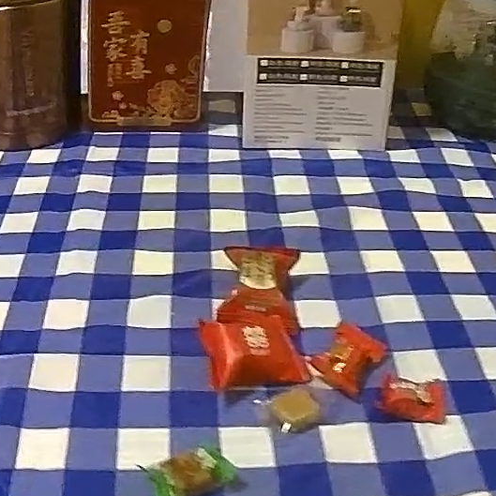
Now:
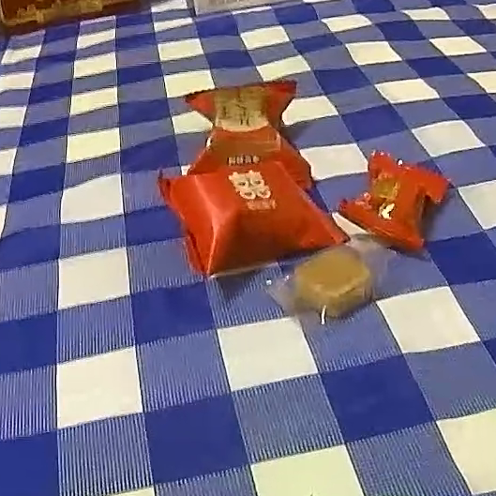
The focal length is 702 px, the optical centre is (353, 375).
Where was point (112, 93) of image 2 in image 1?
[170, 216]
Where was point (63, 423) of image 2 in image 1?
[120, 466]
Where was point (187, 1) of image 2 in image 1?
[237, 131]
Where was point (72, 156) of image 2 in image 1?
[137, 269]
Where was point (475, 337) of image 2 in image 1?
[374, 458]
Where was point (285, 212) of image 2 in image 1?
[274, 358]
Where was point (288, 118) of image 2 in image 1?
[293, 271]
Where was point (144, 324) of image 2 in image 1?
[175, 414]
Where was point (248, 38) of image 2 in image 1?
[278, 183]
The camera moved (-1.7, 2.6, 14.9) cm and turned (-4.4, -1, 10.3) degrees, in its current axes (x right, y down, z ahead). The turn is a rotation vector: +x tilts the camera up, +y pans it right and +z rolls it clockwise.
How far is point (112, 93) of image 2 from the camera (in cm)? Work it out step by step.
Same point in image 1: (170, 216)
Lens distortion: too large to triangulate
Estimated depth ≈ 35.7 cm
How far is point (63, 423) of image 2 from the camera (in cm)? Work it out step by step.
Same point in image 1: (120, 466)
Lens distortion: too large to triangulate
Estimated depth ≈ 19.9 cm
